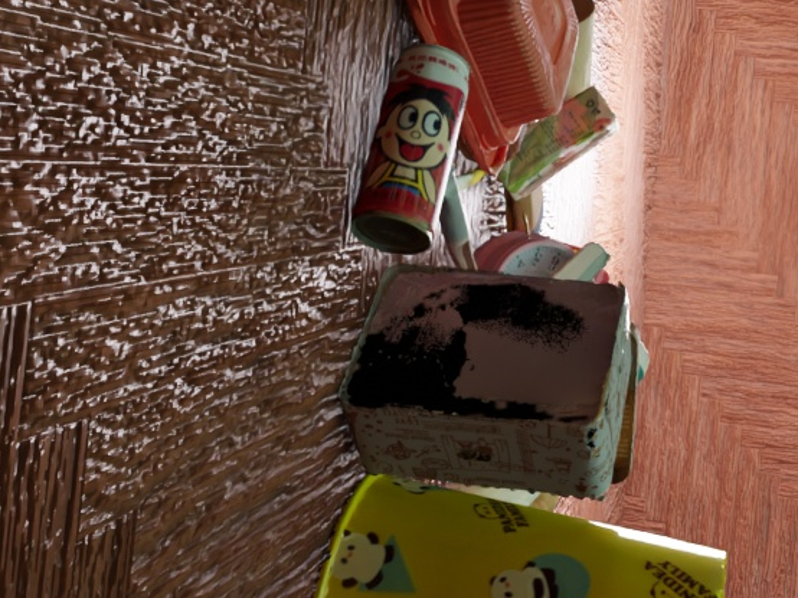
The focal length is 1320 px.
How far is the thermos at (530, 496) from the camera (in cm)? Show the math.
Edges: (453, 487), (637, 335)
True span across the view ≈ 21.5 cm
Span in the image = sqrt((637 - 453)^2 + (487 - 335)^2) = 239 px
Depth = focal length * true span / span in the image = 1320 * 21.5 / 239 = 118.7 cm
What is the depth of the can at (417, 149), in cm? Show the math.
Edges: (439, 45), (384, 252)
True span across the view ≈ 13.9 cm
Span in the image = sqrt((439 - 384)^2 + (252 - 45)^2) = 214 px
Depth = focal length * true span / span in the image = 1320 * 13.9 / 214 = 85.7 cm
